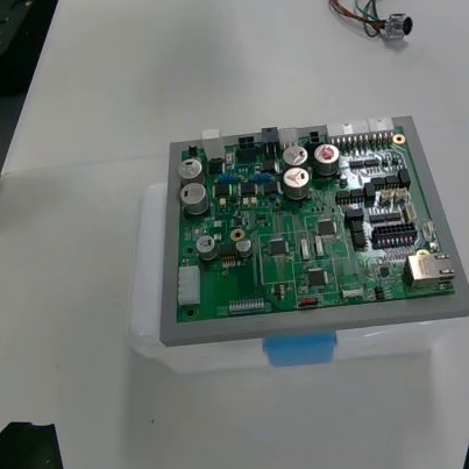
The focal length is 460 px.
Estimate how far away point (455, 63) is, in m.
0.607
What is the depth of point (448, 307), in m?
0.273
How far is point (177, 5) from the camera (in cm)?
73.6
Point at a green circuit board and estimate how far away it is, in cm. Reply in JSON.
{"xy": [314, 251], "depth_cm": 29.9}
